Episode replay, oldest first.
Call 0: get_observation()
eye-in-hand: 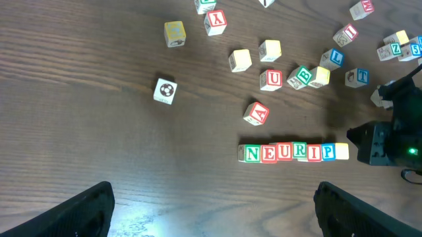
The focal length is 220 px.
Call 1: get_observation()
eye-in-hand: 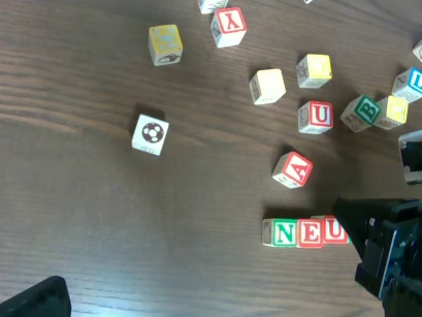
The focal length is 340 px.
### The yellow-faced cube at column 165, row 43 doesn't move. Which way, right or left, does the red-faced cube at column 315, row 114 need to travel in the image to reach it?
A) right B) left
B) left

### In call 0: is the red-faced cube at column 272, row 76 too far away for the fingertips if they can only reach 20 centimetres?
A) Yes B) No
A) Yes

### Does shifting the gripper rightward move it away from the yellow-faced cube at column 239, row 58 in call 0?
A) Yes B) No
B) No

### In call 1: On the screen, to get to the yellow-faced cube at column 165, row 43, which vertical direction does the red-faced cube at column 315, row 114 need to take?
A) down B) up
B) up

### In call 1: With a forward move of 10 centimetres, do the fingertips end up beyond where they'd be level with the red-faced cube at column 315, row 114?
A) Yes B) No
B) No

